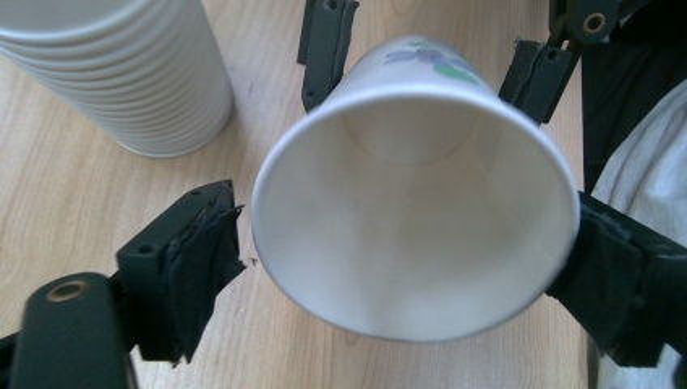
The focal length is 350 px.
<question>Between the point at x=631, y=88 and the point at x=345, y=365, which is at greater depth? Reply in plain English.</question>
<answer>The more distant is the point at x=631, y=88.</answer>
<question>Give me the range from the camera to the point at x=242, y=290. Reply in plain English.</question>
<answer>17.7 centimeters from the camera.</answer>
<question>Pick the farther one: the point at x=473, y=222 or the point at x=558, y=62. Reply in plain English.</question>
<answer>The point at x=473, y=222 lies farther out.</answer>
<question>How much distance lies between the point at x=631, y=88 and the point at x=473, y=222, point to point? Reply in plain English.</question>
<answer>My estimate is 21.9 centimeters.</answer>
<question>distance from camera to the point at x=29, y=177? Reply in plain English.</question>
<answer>Estimated at 18.2 centimeters.</answer>
